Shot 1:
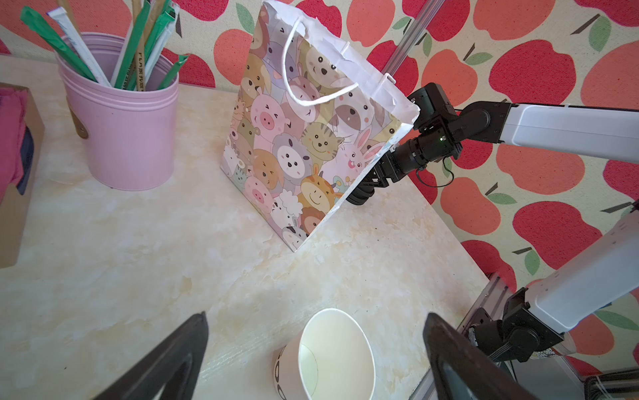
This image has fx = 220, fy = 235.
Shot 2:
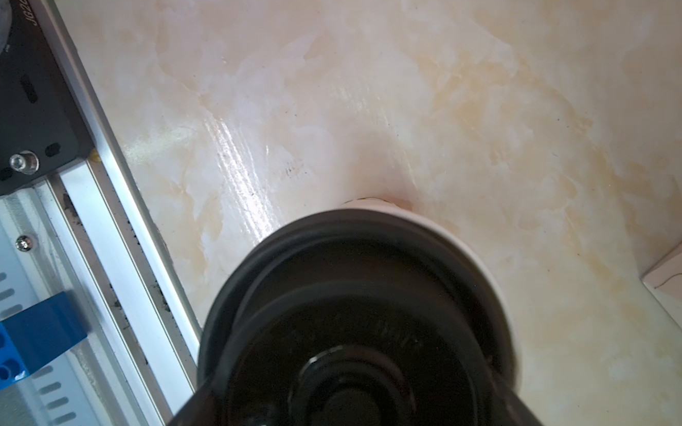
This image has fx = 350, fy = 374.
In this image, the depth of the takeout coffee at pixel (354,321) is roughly 81 millimetres.
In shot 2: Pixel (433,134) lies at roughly 198 millimetres from the camera.
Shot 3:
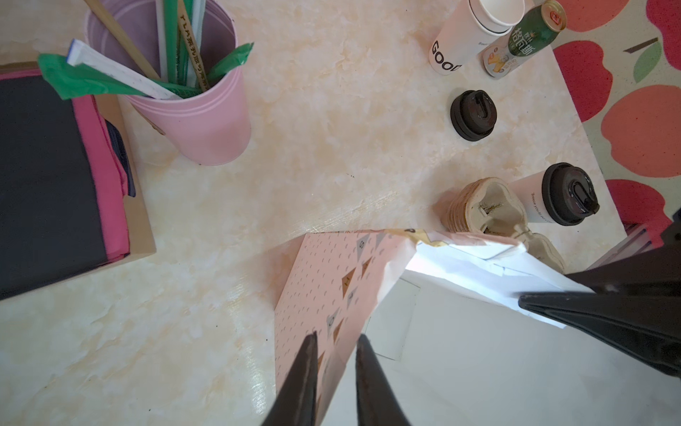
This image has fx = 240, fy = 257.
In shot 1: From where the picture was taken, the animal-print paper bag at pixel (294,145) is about 308 millimetres away.
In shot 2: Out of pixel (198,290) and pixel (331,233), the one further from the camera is pixel (198,290).
